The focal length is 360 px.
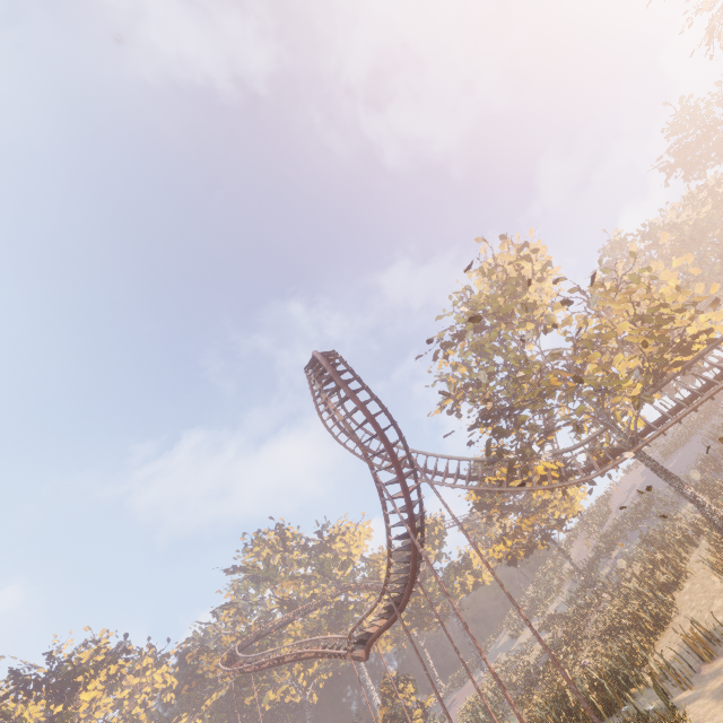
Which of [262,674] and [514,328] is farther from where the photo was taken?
[262,674]

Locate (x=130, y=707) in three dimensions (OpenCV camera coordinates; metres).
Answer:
(-40.84, 61.21, 63.91)

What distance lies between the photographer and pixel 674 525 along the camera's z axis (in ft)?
100

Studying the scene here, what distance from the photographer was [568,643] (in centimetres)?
2920

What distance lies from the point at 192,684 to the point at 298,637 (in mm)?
34181

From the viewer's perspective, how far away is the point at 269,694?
66812mm

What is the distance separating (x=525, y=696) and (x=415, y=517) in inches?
839

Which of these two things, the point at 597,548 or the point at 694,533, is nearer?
the point at 694,533

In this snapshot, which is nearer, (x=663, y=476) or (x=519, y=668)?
(x=663, y=476)

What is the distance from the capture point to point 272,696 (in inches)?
2613

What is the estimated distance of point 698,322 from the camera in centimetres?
1802

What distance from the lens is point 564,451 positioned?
2227 centimetres

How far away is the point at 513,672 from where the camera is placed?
37281 millimetres

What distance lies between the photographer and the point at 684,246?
5444cm

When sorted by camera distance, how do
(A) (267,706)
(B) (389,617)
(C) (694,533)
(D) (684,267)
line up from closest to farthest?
(B) (389,617), (C) (694,533), (D) (684,267), (A) (267,706)

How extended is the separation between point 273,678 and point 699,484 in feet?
206

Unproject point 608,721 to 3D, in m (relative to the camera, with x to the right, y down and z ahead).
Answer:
(9.92, 14.46, 14.53)

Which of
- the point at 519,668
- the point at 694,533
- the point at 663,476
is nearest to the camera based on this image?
the point at 663,476

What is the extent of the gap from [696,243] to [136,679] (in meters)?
111

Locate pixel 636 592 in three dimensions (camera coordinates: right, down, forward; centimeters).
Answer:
(1879, 1578, 2469)

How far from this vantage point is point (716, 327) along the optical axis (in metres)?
18.3

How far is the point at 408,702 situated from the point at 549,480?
104ft

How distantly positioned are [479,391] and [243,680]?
64.2 meters
